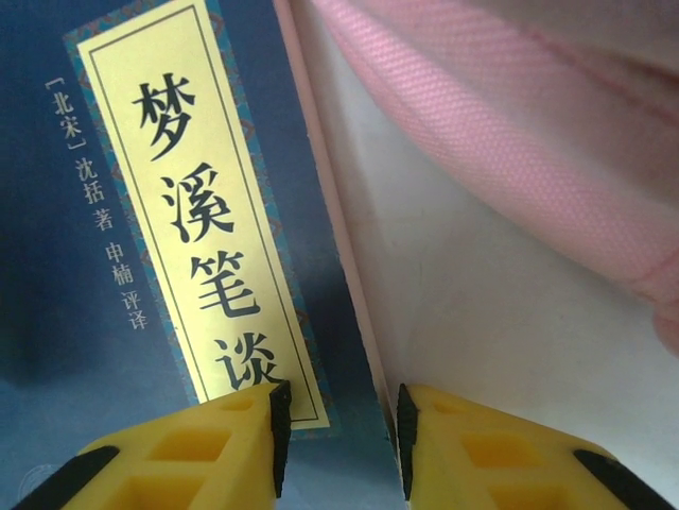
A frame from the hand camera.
> ok so the spot at column 241, row 18 and the spot at column 49, row 303, which one is further away from the camera in this shot
Return JSON.
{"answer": "spot at column 49, row 303"}
> For this image, determine the depth of the spot at column 162, row 401. I need it in cm. Return JSON.
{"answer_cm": 10.5}
> Quick one: depth of the spot at column 416, row 214? I need it in cm. Return JSON.
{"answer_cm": 8.6}
> How far off is the spot at column 416, row 214 from the spot at column 241, row 18? I need it in cm. Return JSON.
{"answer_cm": 5.2}
> Report the depth value at the spot at column 131, row 91. I need it in cm. Return JSON.
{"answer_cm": 9.0}
> What's the camera depth reading for the spot at column 283, row 278? I need it in cm. Return JSON.
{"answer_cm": 9.1}
